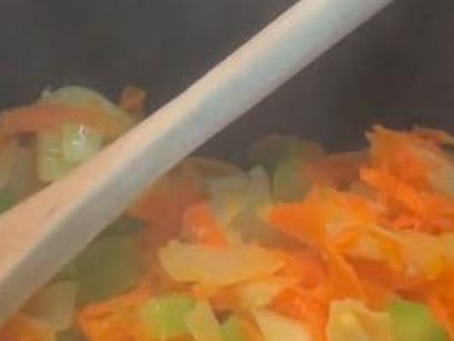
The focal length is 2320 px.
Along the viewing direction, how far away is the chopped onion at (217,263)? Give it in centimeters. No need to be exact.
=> approximately 43cm
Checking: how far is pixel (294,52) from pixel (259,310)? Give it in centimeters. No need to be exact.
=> approximately 6cm
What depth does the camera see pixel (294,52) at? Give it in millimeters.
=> approximately 391mm
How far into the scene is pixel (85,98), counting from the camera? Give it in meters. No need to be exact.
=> approximately 0.47m
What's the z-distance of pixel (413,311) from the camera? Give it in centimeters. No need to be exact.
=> approximately 42cm
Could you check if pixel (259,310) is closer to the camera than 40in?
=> yes
